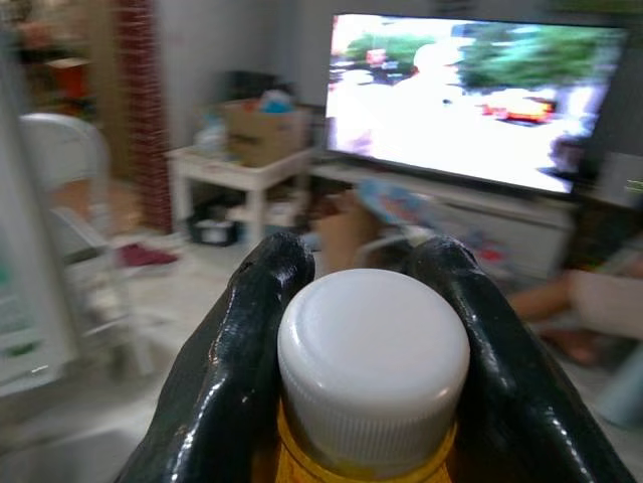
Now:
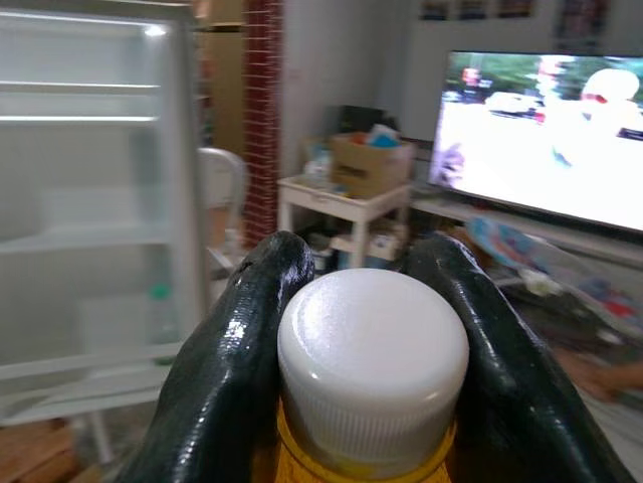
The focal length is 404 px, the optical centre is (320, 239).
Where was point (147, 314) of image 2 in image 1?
out of view
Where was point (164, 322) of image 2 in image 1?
[13, 311]
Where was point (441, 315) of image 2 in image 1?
on the gripper
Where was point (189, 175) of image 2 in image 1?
[14, 147]
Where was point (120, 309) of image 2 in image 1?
out of view
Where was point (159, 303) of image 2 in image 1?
[3, 291]
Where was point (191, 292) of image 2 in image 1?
[39, 275]
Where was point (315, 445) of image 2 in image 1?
on the gripper
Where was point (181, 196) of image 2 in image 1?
[5, 171]
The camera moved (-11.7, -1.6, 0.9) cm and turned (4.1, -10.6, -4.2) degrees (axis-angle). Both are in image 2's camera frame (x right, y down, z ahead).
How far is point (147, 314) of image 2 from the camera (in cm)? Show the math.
Same point in image 1: out of view, so can't triangulate
Estimated depth ~ 83.7 cm
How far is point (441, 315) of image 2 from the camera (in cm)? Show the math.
Same point in image 1: it moves with the camera, so can't triangulate
Estimated depth ~ 6.5 cm
